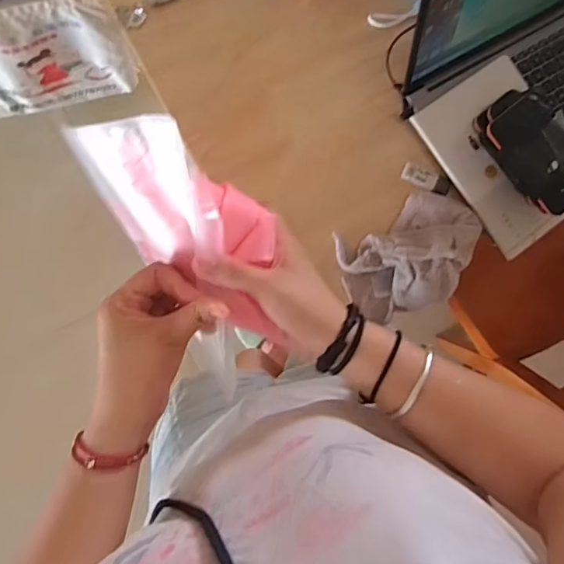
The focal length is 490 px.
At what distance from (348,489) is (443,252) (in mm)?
332

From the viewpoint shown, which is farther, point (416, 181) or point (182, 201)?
point (416, 181)

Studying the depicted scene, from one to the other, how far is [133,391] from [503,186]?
1.469 feet

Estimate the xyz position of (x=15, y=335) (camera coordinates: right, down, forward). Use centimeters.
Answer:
(-70.1, 12.1, 145.6)

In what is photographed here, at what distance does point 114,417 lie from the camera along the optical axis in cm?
36.9

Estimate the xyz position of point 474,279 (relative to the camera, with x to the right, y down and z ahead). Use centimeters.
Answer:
(51.2, -1.5, 127.9)

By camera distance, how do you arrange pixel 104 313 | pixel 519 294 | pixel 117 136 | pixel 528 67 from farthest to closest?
pixel 519 294, pixel 528 67, pixel 104 313, pixel 117 136

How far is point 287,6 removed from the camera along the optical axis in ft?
1.82

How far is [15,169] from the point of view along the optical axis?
1225 millimetres

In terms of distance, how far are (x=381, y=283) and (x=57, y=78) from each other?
882mm

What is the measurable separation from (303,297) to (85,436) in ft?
0.56

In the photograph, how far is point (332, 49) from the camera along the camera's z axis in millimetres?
560

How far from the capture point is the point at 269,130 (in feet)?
1.87

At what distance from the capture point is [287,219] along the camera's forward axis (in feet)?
1.89

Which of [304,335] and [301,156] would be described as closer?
[304,335]

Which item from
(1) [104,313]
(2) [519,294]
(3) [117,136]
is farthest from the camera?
(2) [519,294]

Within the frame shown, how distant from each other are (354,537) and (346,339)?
13.9 centimetres

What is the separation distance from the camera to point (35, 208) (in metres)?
1.30

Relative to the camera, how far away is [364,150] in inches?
22.51

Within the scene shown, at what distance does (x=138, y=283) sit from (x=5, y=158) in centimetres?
103.7

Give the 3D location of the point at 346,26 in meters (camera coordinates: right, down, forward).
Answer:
(0.079, -0.316, 0.555)

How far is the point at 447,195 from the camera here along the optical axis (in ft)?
1.87

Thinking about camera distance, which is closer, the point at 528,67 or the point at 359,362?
the point at 359,362
